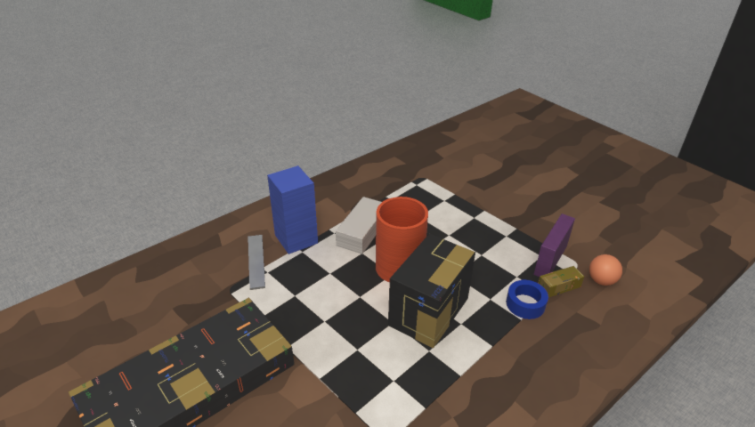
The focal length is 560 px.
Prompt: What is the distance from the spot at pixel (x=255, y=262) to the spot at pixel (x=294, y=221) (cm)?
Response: 7.7

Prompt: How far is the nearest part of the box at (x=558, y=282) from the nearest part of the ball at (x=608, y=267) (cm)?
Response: 1.6

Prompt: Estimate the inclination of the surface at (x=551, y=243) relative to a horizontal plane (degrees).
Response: 1

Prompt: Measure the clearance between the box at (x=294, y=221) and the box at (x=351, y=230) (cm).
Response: 2.6

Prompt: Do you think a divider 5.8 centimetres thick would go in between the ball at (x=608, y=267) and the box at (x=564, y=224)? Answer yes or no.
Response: No

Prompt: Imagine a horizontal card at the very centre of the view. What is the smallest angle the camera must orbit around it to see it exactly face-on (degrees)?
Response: 52

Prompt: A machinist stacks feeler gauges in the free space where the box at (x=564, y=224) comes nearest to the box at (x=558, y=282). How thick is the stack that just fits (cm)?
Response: 0.5

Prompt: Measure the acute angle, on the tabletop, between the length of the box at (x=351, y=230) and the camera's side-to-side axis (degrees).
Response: 65

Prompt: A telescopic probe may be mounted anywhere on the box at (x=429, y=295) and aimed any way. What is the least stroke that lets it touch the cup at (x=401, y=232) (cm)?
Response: 0.8

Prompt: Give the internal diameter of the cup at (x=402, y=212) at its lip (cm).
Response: 5.7

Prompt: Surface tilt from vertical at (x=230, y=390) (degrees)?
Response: 0

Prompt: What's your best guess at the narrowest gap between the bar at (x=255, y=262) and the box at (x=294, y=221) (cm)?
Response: 1.8

